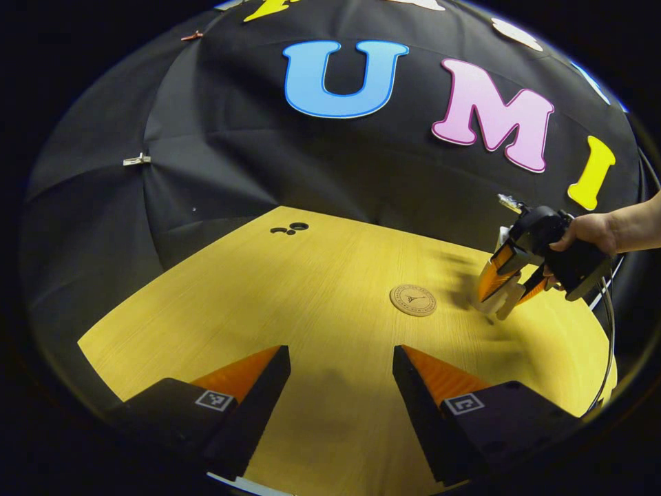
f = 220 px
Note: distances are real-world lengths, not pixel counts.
The segment joining the point at <243, 295> and the point at <215, 131> has a length of 566 mm.
The point at <215, 131> is at a depth of 519 mm.
How much farther the point at <337, 405> is than the point at <400, 356> from the camera: 51 mm.
